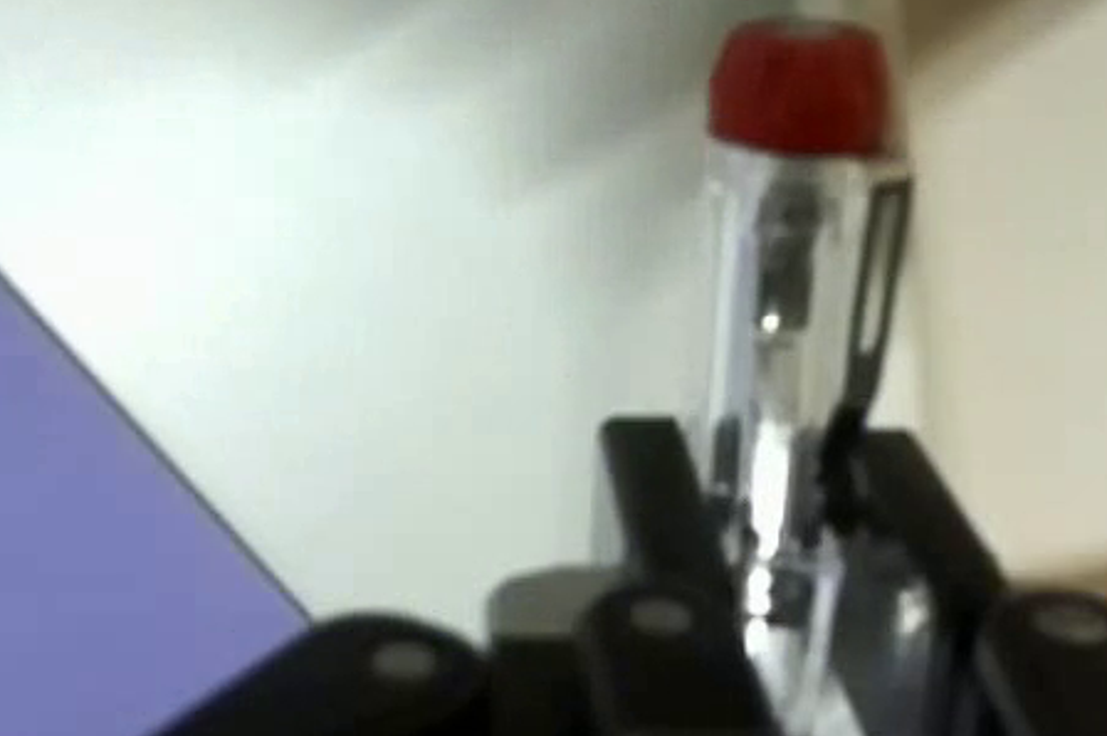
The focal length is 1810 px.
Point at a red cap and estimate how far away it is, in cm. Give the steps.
Pixel: (801, 95)
Endpoints: (710, 88), (893, 88)
Apparent size = 893 − 710 = 183 px
Actual size ≈ 1.6 cm
Distance = focal length × actual size / apparent size = 1810 × 1.6 / 183 = 15.8 cm
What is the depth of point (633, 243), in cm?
22.9
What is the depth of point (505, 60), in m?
0.216
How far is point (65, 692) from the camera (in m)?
0.253
